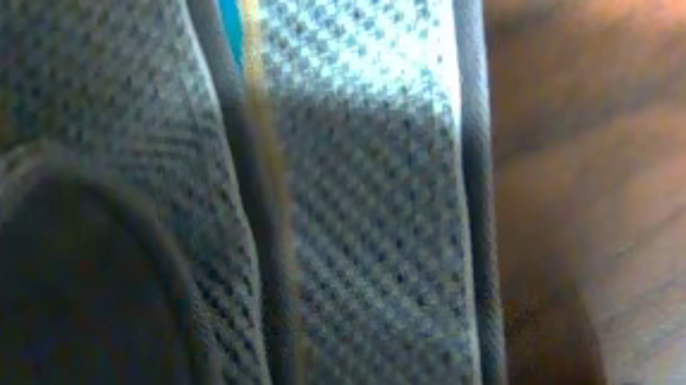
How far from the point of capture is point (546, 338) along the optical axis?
104 mm

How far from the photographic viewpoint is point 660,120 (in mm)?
104

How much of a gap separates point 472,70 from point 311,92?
0.022m

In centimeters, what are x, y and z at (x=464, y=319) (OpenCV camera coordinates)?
(1.5, 1.6, 10.1)

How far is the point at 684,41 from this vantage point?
0.104 meters

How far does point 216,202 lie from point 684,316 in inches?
2.42

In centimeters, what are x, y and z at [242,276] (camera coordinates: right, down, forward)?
(-1.2, 1.0, 9.0)

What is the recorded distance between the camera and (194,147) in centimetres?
8.5

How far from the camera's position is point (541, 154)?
4.08 inches

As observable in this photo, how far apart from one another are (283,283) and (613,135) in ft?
0.153

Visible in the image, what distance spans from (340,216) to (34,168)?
3.7 cm

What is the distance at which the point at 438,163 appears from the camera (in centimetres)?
9.8

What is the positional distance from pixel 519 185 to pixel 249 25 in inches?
1.62

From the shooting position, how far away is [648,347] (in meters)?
0.105

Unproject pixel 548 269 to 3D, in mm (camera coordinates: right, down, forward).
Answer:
(26, 10, 104)

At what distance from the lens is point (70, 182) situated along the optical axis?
77 mm

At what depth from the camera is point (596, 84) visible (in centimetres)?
10.4

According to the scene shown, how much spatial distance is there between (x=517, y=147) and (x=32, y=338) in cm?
6.4
